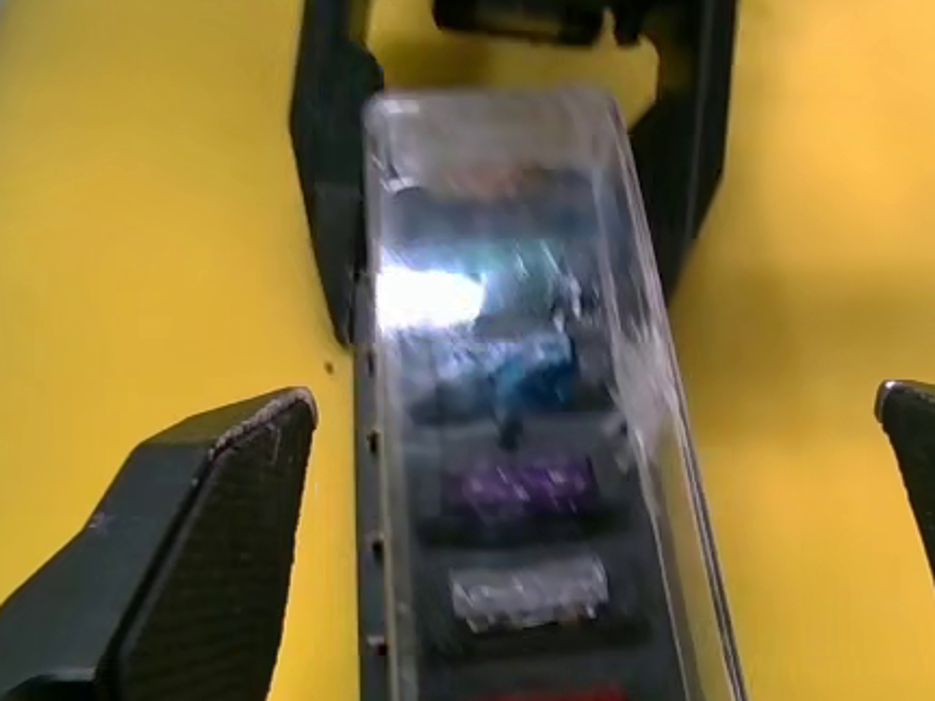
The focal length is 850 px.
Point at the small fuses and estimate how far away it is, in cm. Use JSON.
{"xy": [528, 597], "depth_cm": 11.6}
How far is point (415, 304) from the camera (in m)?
0.135
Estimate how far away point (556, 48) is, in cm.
20.1
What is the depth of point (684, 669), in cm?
11.4
